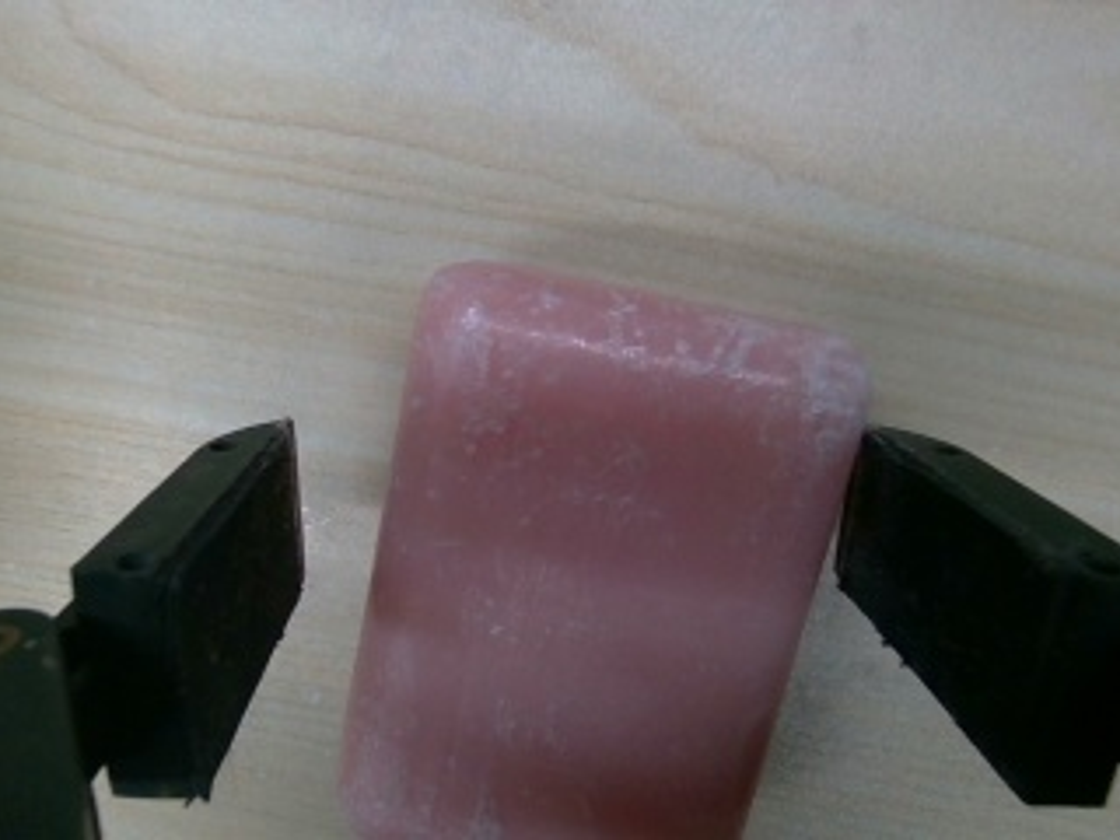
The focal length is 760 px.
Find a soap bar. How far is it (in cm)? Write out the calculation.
Position in the image: (635, 421)
Edges: (378, 541), (802, 616)
Apparent span = √((802 − 378)² + (616 − 541)²) = 431 px
Real span ≈ 4.6 cm
Distance from the camera = focal length × real span ÷ apparent span = 760 × 4.6 ÷ 431 = 8.1 cm
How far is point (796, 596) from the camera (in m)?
0.079
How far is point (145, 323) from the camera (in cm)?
12.0
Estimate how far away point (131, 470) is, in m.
0.125
